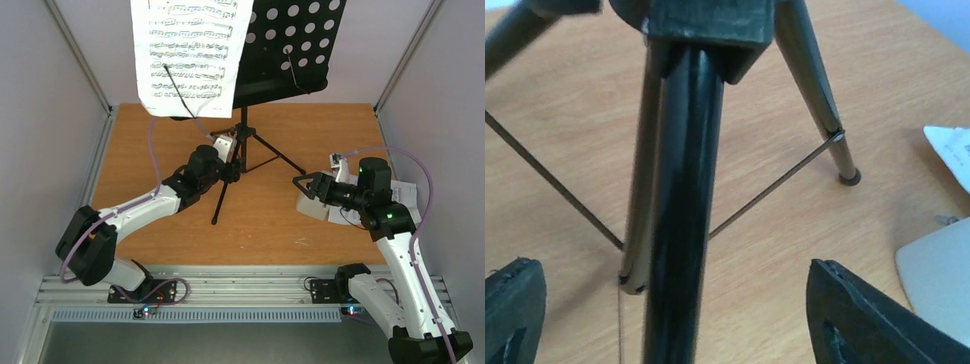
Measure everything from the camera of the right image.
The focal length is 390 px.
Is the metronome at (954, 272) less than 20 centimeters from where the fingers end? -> no
